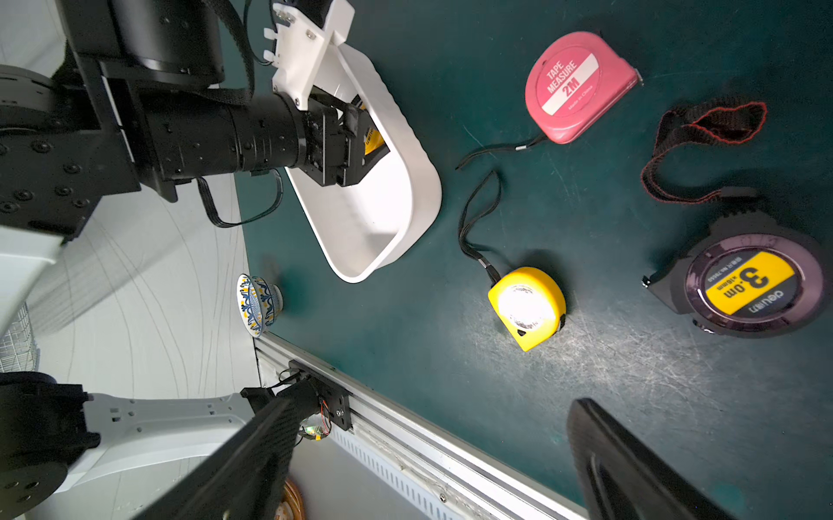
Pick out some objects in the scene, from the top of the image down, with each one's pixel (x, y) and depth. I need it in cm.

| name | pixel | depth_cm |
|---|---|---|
| pink tape measure | [579, 77] | 20.0 |
| white plastic container | [361, 229] | 38.7 |
| blue patterned bowl | [259, 301] | 55.0 |

